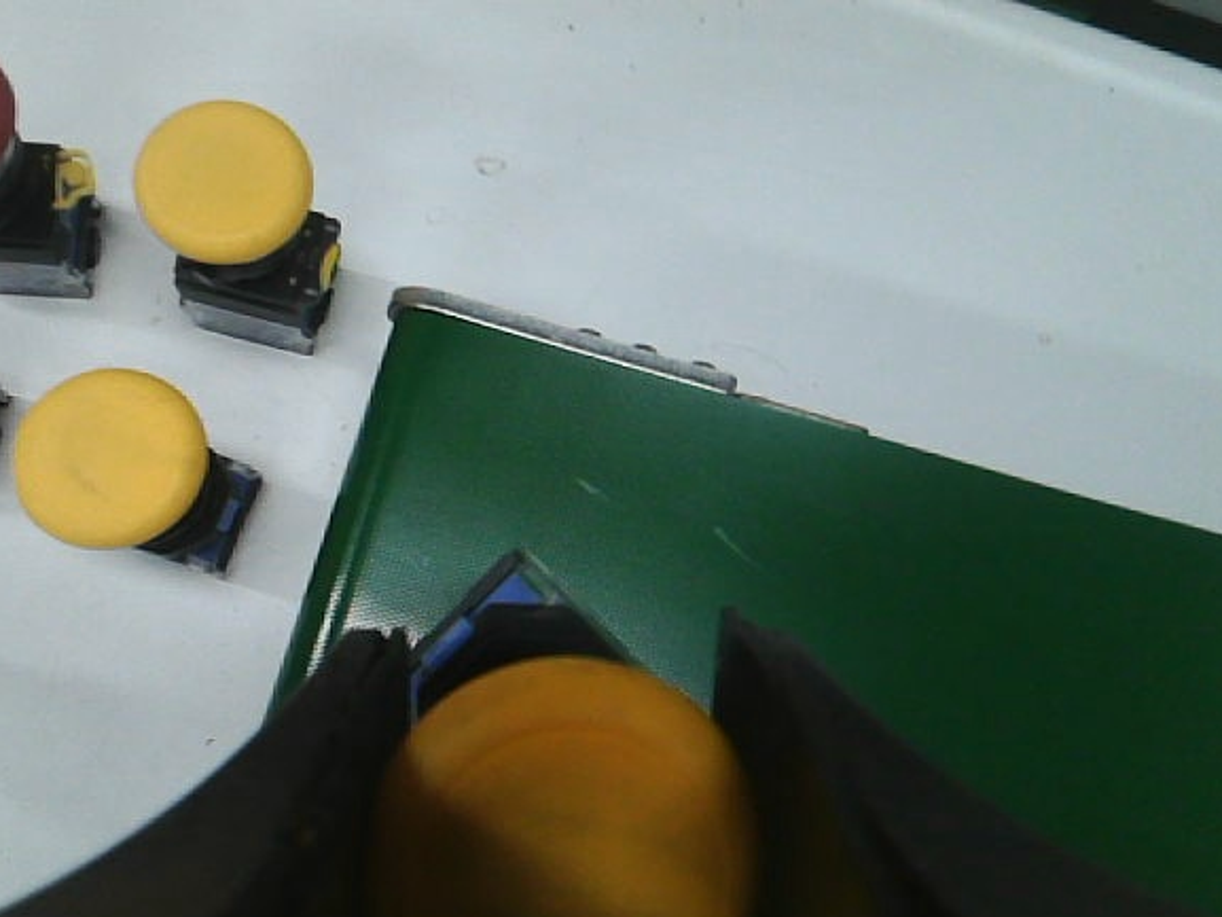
[INFO] the yellow button seen at x=223, y=170 est. width (cm): 3.7
[INFO] the yellow button seen at x=223, y=170 depth value (cm): 22.9
